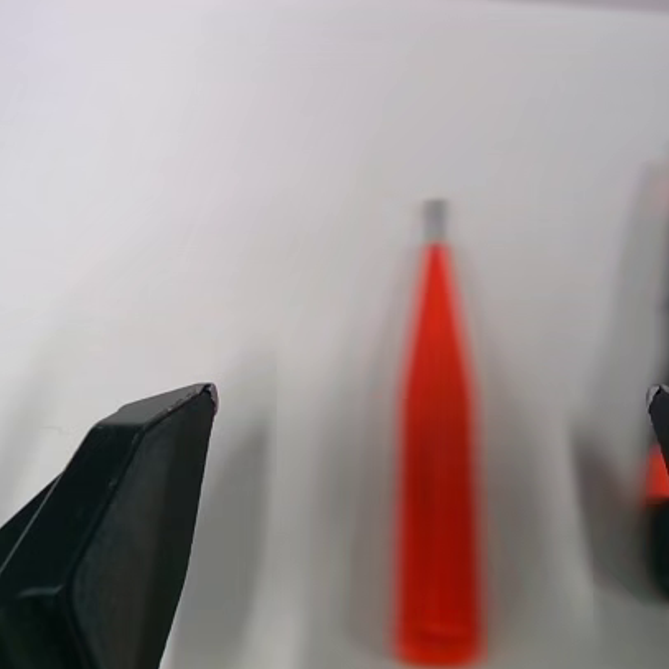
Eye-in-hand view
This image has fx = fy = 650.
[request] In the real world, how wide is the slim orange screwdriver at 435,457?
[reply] 1.5 centimeters
